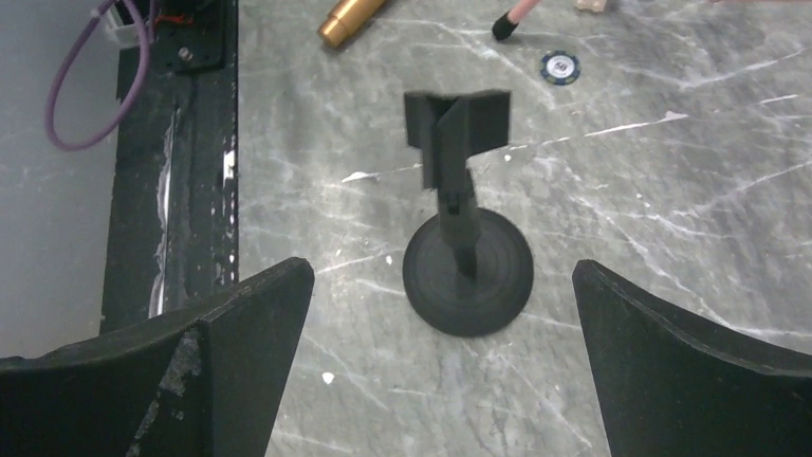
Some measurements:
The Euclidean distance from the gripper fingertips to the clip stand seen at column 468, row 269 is 8.6 in.
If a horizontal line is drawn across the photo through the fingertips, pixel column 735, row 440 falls below it.
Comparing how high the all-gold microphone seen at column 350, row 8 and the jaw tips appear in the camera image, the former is higher.
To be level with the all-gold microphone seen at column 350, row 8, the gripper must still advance 14.9 in.
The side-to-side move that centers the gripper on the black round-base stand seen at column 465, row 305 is 0.5 in right.
